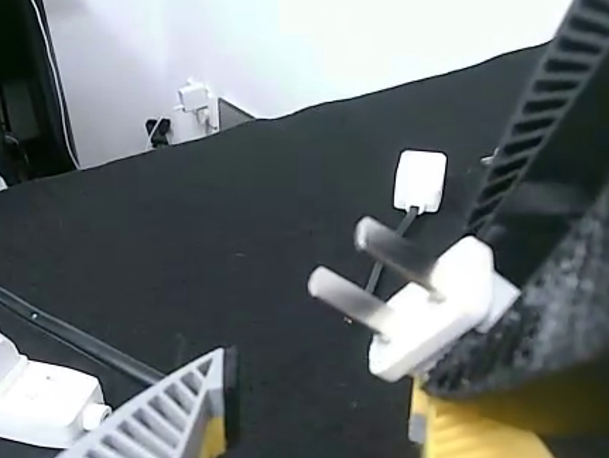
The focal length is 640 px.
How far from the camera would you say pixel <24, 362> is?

The image puts pixel <24, 362> at a depth of 26.4 cm.

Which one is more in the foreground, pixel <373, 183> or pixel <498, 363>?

Comparing pixel <373, 183> with pixel <498, 363>, the nearer to the camera is pixel <498, 363>.

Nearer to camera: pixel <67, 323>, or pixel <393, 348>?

In this photo, of pixel <67, 323> and pixel <393, 348>, the one closer to the camera is pixel <393, 348>.

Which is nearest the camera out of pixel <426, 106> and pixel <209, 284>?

Out of pixel <426, 106> and pixel <209, 284>, closest to the camera is pixel <209, 284>.

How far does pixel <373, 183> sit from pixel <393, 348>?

Measured point to point, pixel <393, 348> and pixel <373, 183> are 38.1 cm apart.

